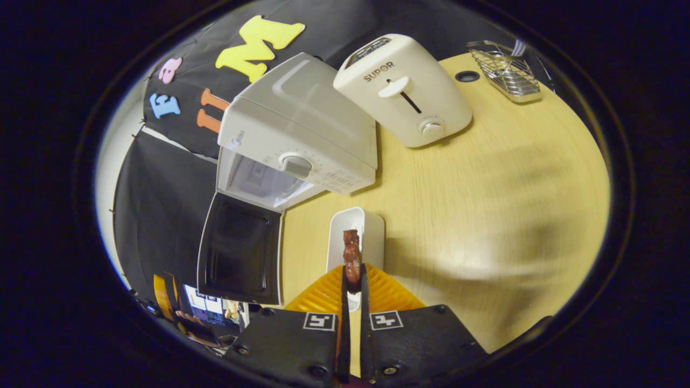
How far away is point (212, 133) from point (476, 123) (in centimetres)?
102.6

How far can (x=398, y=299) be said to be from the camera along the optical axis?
82mm

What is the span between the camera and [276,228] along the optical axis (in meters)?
0.506

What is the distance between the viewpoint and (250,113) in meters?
0.142

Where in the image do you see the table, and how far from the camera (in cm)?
(485, 215), 14.7 cm

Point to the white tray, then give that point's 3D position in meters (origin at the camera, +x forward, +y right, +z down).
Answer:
(371, 226), at (0.219, 0.032, 0.042)

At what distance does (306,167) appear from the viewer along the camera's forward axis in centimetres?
22.2

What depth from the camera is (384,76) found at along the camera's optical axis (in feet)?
0.415

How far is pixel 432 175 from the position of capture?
0.218 metres

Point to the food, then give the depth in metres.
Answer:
(352, 257), 0.128 metres

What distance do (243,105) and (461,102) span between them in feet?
0.852

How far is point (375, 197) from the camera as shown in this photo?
281 millimetres

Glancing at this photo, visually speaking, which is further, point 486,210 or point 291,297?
point 291,297

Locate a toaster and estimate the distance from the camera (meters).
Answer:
[404,91], 0.141 meters

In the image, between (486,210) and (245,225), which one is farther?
(245,225)

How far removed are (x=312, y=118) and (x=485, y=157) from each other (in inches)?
9.24

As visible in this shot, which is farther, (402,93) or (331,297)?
(402,93)

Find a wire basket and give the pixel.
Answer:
(504, 75)

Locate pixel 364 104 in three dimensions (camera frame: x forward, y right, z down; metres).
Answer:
(0.174, 0.021, -0.124)

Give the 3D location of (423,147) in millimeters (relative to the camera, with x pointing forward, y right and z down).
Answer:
(240, 121, -89)

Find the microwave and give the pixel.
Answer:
[302, 129]

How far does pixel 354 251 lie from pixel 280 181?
1.513ft

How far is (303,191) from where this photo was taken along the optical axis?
0.391 m
